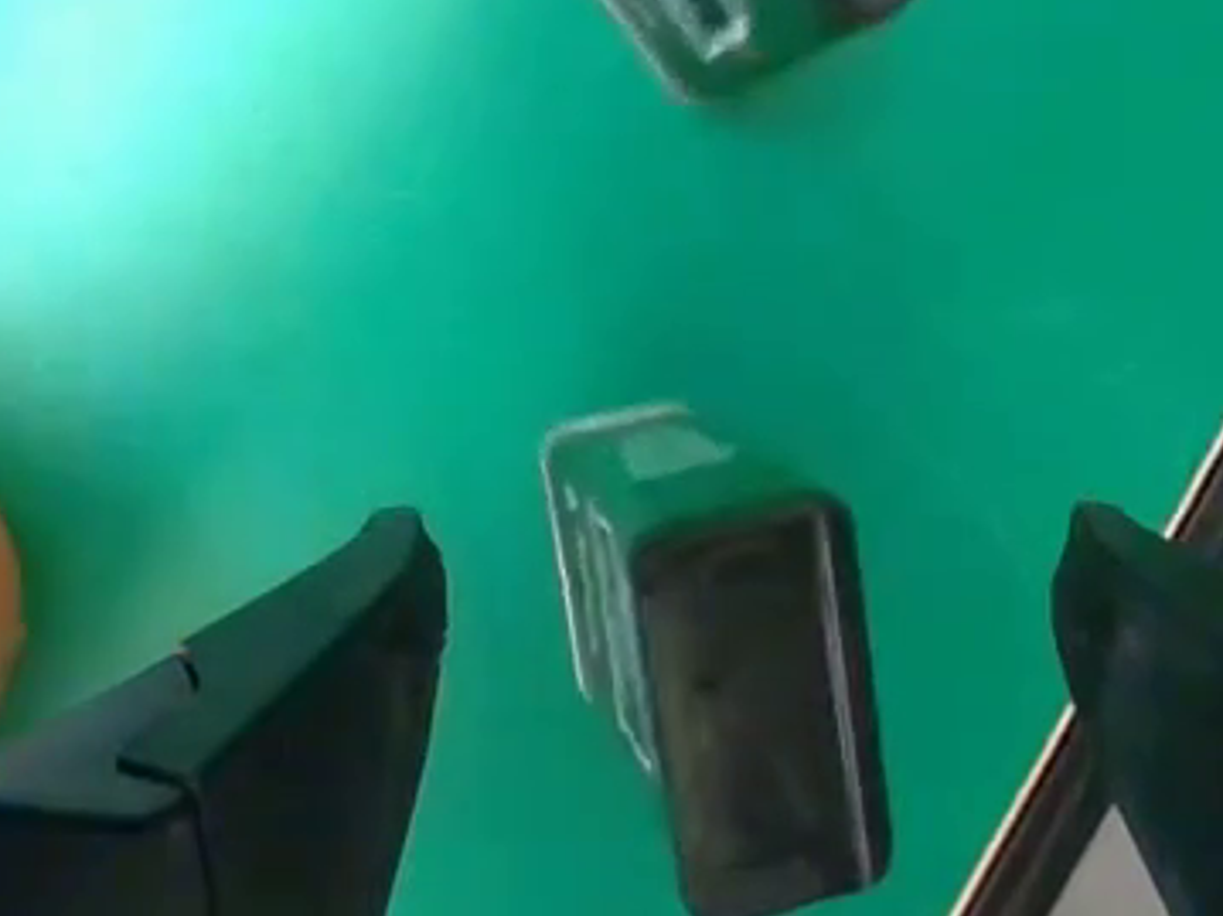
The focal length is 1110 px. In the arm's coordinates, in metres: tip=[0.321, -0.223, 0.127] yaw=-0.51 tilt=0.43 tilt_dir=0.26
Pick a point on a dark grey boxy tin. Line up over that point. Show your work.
Dark grey boxy tin: at (706, 669)
Spot straight below the gripper: (623, 501)
Gap right in the image ≈ 0.007 m
Gap up in the image ≈ -0.020 m
Image right, in the arm's axes = (cos(yaw), sin(yaw)) = (cos(-0.51), sin(-0.51)) = (0.873, -0.488)
Image up, in the arm's axes = (-sin(yaw), cos(yaw)) = (0.488, 0.873)
Move = gap right * image right + gap up * image up = 0.007 * (0.873, -0.488) + (-0.020) * (0.488, 0.873) = (-0.004, -0.021) m
New position = tip + move = (0.321, -0.223) + (-0.004, -0.021) = (0.317, -0.244) m
Distance to move = sqrt((-0.004)^2 + (-0.021)^2) = 0.021 m
Lined up before moving (within 0.02 m)? 0.021 >= 0.02, so no
